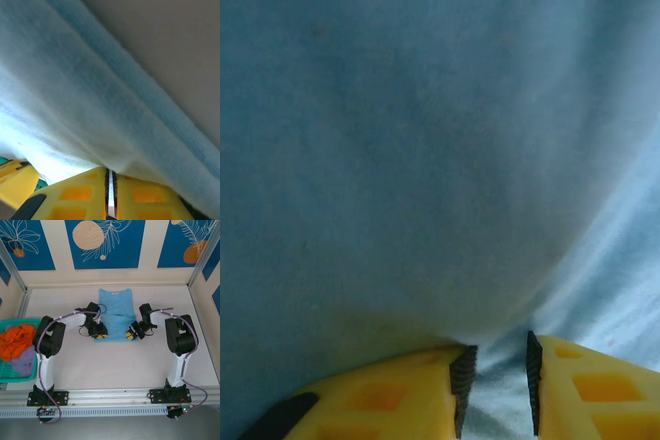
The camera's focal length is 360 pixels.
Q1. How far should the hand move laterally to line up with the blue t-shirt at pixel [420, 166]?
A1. left 0.012 m

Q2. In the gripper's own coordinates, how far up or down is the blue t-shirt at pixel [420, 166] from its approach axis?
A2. up 0.054 m

